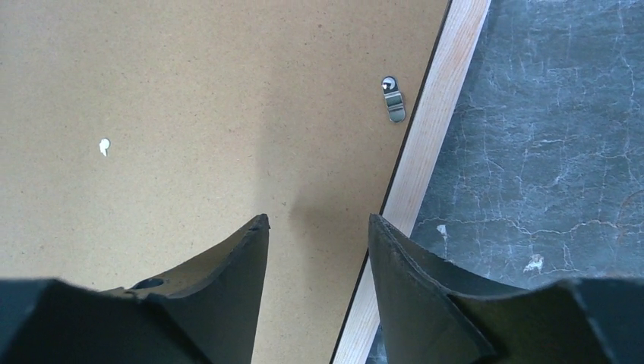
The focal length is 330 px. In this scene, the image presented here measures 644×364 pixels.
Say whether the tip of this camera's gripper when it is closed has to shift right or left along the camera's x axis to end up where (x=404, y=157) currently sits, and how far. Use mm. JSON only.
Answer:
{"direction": "right", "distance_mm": 41}

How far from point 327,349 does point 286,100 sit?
132mm

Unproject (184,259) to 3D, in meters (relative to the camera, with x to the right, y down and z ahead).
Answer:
(-0.075, 0.042, 0.179)

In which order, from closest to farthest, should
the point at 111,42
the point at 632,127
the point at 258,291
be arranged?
1. the point at 258,291
2. the point at 632,127
3. the point at 111,42

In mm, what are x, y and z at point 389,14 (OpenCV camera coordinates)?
(33, -80, 155)

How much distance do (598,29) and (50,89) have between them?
0.957ft

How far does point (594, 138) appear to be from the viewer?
0.155 meters

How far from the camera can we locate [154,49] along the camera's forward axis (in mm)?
175

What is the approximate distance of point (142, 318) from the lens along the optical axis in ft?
0.156

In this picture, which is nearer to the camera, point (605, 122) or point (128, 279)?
point (605, 122)

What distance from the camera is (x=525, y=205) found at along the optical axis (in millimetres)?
163

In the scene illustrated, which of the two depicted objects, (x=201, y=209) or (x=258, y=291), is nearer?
(x=258, y=291)

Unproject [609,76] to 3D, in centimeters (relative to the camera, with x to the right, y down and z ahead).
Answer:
(13.5, -5.0, 15.2)

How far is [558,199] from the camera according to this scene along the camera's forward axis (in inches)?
6.30

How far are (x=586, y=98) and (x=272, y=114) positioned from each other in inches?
5.95

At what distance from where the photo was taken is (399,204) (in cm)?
15.8

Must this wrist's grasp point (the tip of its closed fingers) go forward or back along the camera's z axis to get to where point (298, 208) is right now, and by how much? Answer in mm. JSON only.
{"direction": "forward", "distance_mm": 20}

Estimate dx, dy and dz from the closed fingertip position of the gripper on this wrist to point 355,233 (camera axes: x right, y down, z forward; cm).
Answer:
(1.9, 0.8, 1.6)

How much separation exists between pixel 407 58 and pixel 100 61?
167 millimetres

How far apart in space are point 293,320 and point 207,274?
101 mm

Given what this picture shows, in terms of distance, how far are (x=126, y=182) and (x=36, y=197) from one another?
0.070 metres

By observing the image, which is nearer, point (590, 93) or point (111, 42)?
point (590, 93)

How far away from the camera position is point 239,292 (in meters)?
0.097

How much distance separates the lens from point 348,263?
16.6 cm

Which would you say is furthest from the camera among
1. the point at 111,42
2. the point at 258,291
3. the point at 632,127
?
the point at 111,42

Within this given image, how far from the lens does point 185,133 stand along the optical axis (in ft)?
0.569

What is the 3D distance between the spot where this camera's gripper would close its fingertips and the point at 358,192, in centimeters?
2.7
